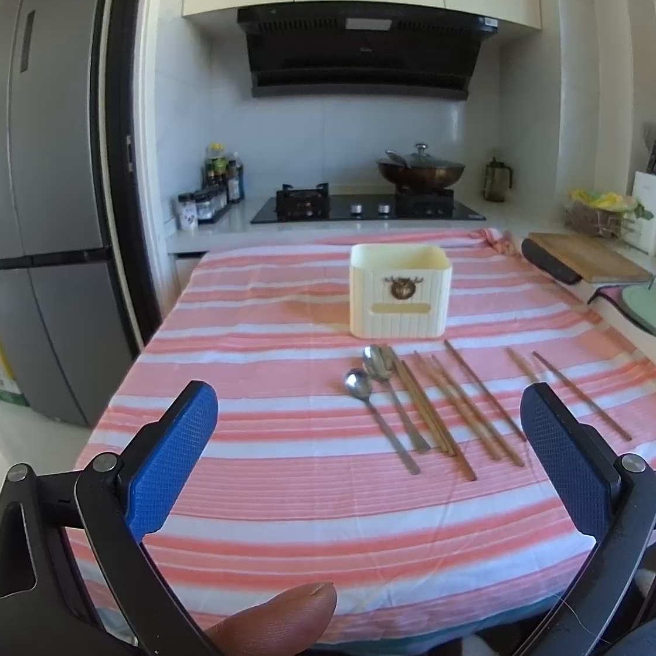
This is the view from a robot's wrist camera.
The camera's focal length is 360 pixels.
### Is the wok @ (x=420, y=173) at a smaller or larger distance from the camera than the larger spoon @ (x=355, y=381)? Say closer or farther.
farther

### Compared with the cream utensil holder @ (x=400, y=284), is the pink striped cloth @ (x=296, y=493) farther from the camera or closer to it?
closer

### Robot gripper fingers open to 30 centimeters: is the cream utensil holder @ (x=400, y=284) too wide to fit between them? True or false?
false

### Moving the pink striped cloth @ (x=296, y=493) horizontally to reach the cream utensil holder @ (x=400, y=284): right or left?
right

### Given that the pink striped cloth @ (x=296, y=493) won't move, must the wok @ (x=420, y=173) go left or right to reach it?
left

